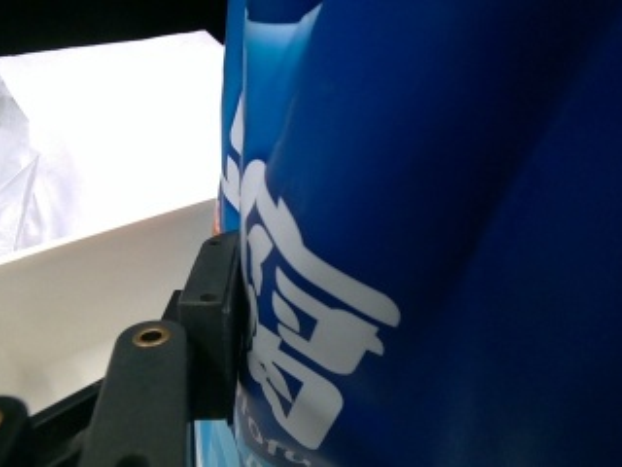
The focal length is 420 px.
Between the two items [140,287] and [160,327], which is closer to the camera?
[160,327]

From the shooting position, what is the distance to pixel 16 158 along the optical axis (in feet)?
0.793

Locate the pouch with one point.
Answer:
[467,195]

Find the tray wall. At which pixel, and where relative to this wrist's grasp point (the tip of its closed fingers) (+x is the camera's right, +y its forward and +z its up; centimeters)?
(57, 283), offset (-11.4, 6.9, -1.6)

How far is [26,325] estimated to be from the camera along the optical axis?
18.5 cm

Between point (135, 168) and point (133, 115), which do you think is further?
point (133, 115)

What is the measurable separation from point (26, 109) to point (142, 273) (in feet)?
0.918

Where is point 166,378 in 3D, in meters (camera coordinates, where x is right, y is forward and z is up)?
(-0.021, 0.061, -0.021)

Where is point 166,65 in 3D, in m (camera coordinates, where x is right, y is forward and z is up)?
(-0.168, 0.476, 0.195)

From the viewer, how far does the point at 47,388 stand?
0.204m

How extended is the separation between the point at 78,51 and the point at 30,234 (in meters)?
0.333

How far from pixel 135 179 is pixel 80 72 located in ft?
0.664

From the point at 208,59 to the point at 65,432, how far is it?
1.660 feet

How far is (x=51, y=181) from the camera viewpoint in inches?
12.09

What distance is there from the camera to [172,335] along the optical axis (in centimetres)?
7.0

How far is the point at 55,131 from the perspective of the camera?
36.0 centimetres

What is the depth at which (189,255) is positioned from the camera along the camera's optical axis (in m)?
0.225

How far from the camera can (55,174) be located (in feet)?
1.043

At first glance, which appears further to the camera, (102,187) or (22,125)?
(102,187)
